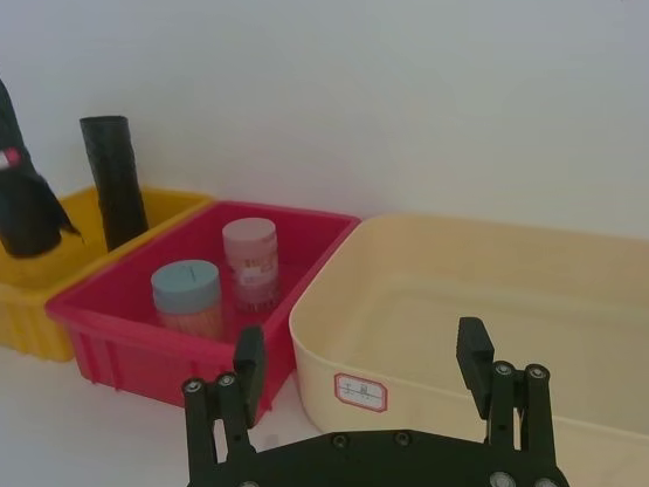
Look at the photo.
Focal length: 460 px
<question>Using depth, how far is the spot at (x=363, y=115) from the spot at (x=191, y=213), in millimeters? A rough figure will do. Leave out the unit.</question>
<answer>209</answer>
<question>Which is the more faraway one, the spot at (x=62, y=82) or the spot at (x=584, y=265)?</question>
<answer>spot at (x=62, y=82)</answer>
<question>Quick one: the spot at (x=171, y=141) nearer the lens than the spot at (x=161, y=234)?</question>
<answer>no</answer>
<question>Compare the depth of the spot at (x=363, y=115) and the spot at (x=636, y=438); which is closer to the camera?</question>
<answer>spot at (x=636, y=438)</answer>
